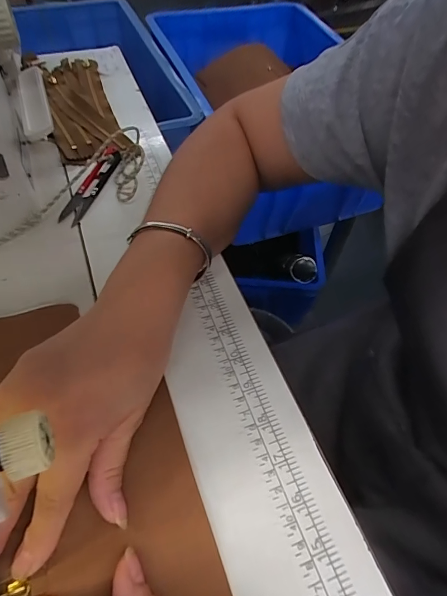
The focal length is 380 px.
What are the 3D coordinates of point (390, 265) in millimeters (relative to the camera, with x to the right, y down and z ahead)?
(136, -26, 312)

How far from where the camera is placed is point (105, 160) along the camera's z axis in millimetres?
393

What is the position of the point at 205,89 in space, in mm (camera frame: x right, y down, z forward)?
(-36, -416, 766)

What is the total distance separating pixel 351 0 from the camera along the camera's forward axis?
223.8cm

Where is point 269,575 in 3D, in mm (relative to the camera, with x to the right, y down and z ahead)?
(25, 152, 210)

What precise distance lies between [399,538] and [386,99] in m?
0.346

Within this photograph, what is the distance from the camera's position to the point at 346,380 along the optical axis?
41.9 centimetres

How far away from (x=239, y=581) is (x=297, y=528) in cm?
4.2

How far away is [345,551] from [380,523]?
0.152 meters

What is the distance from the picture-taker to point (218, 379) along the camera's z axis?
27.3cm

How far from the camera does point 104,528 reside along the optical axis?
0.215 meters

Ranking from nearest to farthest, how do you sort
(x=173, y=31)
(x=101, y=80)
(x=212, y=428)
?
(x=212, y=428), (x=101, y=80), (x=173, y=31)

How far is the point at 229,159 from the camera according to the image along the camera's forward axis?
319mm

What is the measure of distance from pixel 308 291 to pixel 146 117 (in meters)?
0.506

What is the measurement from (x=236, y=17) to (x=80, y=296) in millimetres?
797

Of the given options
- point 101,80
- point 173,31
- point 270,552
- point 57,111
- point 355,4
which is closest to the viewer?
point 270,552

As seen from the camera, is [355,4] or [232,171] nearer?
[232,171]

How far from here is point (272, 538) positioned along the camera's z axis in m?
0.220

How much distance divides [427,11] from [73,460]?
0.321 meters

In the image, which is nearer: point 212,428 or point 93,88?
point 212,428

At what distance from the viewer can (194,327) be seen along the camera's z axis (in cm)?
29.7

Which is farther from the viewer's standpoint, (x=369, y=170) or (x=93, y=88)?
(x=93, y=88)

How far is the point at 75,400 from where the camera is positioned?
19.3 cm
